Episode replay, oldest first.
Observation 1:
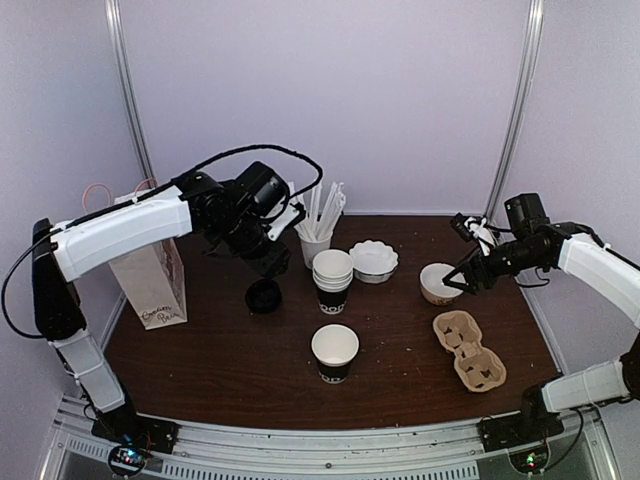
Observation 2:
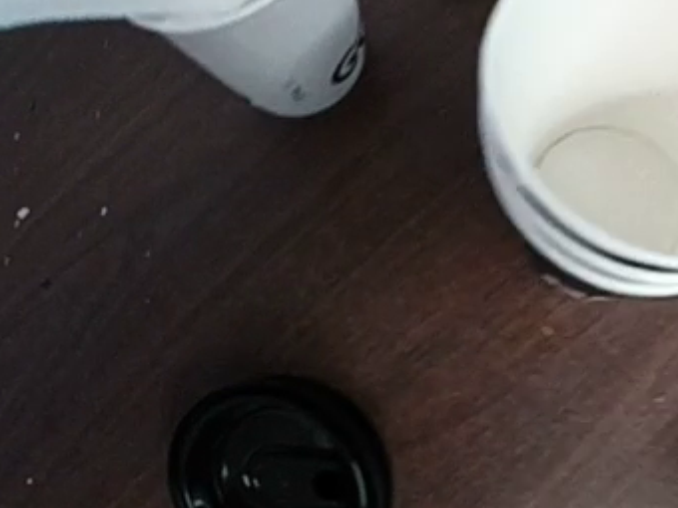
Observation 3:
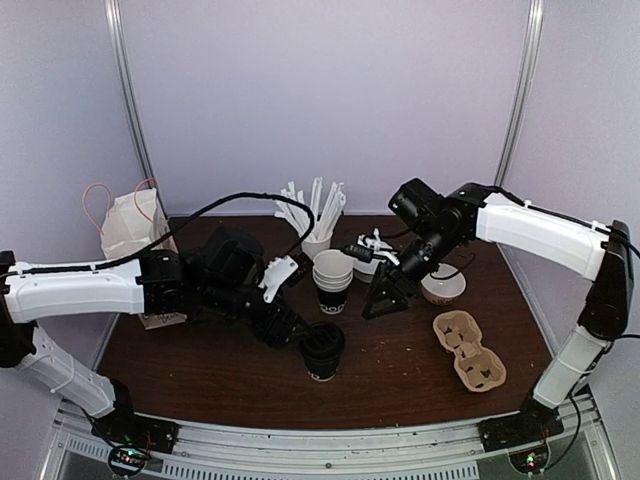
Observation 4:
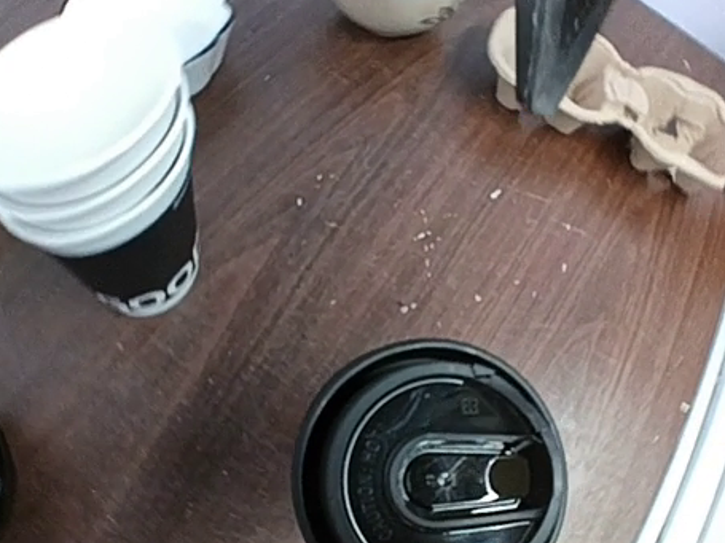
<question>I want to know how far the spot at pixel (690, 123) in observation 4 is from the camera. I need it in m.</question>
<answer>Around 0.373 m.</answer>
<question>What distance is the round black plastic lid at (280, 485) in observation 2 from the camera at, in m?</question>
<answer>Around 0.260 m.</answer>
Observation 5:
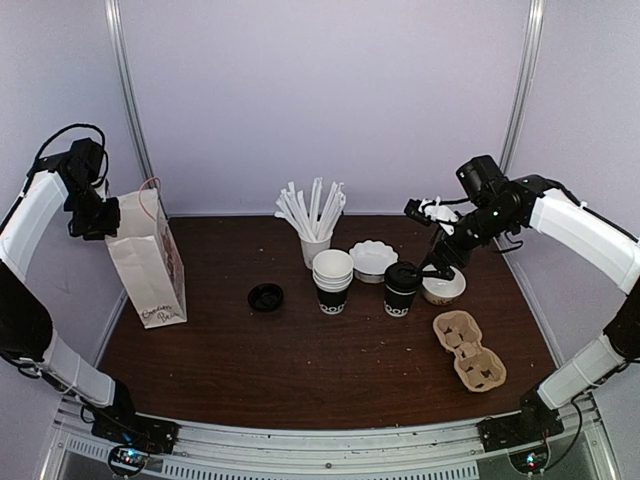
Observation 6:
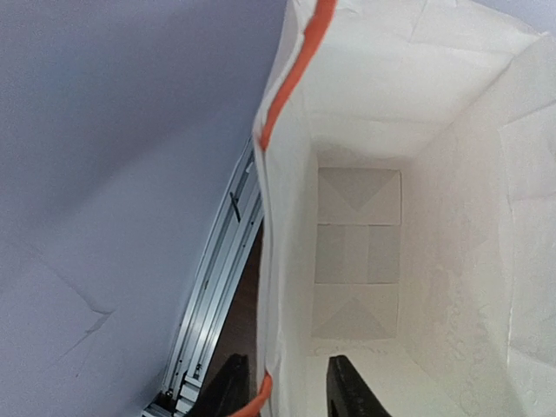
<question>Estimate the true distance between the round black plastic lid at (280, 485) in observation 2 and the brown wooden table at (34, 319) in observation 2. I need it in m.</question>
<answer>Around 0.163 m.</answer>
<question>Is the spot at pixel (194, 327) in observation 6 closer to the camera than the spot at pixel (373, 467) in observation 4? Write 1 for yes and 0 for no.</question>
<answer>0</answer>
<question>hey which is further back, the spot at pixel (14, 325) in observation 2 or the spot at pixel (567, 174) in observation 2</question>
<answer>The spot at pixel (14, 325) in observation 2.</answer>
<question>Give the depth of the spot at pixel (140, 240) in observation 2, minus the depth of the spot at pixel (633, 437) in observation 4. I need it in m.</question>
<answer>0.044 m.</answer>
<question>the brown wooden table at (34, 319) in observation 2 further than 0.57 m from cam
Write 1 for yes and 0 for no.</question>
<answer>0</answer>
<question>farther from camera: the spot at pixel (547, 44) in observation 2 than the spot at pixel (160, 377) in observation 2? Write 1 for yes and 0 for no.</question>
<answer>0</answer>
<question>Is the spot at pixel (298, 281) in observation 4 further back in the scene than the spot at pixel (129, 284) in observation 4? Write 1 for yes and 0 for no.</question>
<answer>1</answer>
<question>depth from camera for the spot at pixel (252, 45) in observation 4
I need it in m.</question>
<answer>Around 0.377 m.</answer>
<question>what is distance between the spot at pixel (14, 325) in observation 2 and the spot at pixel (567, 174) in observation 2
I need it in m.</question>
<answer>Around 0.281 m.</answer>
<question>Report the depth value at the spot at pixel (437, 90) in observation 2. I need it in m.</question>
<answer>Around 0.299 m.</answer>
